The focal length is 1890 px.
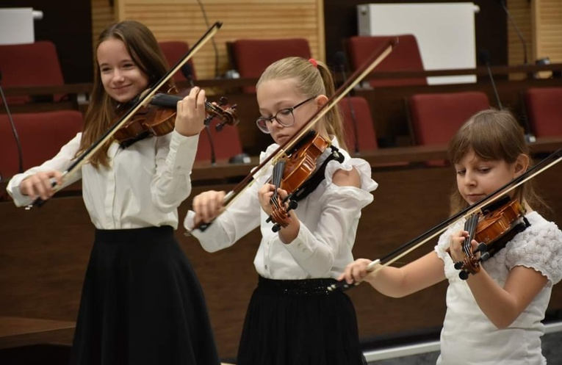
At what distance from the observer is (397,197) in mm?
7062

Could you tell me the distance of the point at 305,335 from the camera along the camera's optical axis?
3.70 metres

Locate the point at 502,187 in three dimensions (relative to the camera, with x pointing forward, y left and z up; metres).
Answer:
(3.26, -0.38, -0.01)

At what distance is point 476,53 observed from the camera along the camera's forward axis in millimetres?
13172

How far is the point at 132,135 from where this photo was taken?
4277 millimetres

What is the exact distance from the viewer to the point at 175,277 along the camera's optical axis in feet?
14.4

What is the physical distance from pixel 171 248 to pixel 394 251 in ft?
4.37

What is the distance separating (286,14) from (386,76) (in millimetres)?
2776

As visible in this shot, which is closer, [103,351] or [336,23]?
[103,351]

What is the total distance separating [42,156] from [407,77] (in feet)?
7.78

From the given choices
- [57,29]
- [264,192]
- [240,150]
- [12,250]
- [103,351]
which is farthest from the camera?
[57,29]

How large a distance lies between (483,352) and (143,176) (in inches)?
43.8

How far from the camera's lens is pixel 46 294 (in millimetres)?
5918

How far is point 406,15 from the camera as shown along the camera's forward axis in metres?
12.0

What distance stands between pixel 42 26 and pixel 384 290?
23.4 ft

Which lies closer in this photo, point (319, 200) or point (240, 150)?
point (319, 200)

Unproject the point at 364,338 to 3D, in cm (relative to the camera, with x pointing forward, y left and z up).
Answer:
(694, -30, -57)

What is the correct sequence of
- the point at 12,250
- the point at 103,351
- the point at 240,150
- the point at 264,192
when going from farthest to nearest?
1. the point at 240,150
2. the point at 12,250
3. the point at 103,351
4. the point at 264,192

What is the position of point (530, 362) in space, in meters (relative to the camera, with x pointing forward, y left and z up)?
(3.47, -0.46, -0.33)

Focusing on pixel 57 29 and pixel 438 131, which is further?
pixel 57 29

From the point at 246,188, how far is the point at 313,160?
14 cm

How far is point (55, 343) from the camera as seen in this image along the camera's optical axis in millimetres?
5687

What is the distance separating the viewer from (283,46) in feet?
32.9
